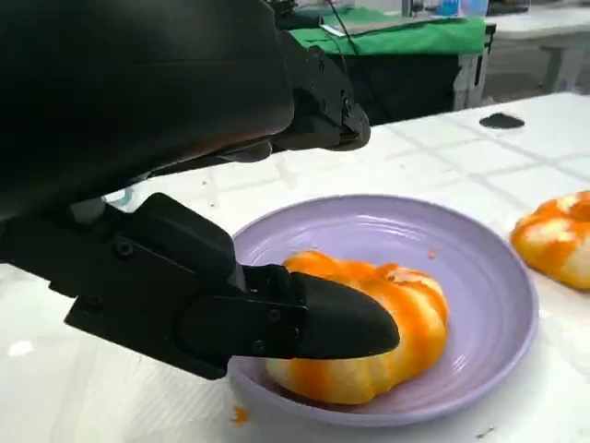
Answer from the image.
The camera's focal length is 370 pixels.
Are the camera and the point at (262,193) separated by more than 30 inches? nope
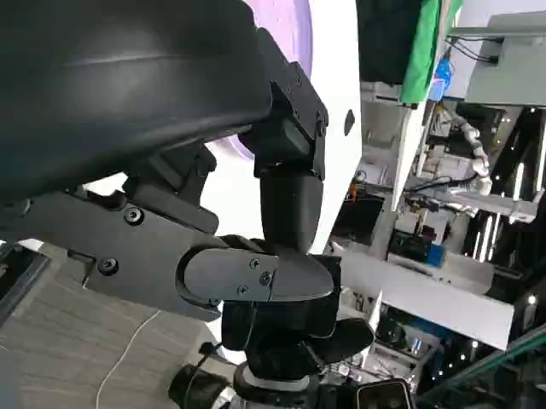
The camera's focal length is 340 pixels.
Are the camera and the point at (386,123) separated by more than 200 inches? nope
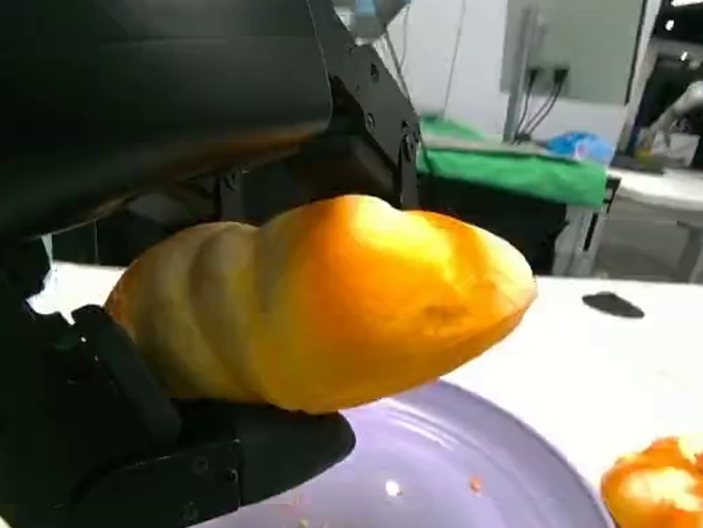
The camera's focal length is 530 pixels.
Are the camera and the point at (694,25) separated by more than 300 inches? nope
